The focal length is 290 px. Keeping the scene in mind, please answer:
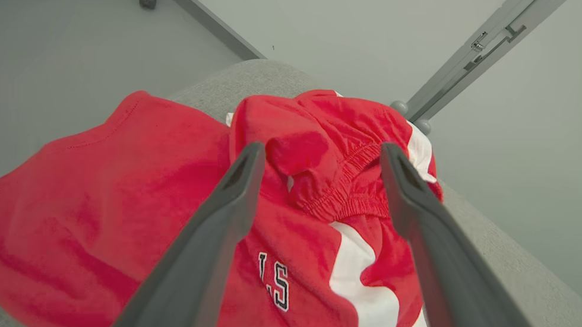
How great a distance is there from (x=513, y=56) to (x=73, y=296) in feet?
1.93

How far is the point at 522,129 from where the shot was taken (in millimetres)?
484

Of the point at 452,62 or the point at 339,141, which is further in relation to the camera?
the point at 452,62

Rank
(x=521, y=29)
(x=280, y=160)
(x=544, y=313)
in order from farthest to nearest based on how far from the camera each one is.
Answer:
1. (x=521, y=29)
2. (x=544, y=313)
3. (x=280, y=160)

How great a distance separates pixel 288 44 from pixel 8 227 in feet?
1.93

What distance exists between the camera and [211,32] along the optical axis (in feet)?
2.56

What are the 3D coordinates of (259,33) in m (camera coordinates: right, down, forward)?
(-0.075, -0.308, 0.669)

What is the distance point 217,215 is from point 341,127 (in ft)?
0.60

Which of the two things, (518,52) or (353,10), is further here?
(353,10)

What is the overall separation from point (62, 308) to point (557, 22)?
60.7 cm

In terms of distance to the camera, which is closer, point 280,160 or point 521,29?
point 280,160

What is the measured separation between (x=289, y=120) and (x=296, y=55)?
0.52 meters

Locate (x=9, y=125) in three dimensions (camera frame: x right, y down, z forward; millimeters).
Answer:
(-503, -67, 525)

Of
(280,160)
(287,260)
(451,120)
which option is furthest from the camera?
(451,120)

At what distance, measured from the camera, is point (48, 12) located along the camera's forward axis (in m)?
0.65

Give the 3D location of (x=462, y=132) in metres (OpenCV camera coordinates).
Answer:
(0.345, -0.061, 0.553)

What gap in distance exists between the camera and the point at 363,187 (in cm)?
22.1

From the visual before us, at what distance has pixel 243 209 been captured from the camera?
0.09m

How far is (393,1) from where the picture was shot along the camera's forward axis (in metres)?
0.46

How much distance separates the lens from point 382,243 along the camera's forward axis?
21.3 cm

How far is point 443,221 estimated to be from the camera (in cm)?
7.0

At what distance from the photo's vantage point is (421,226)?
0.07 metres

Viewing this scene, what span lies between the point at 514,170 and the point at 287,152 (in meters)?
0.58
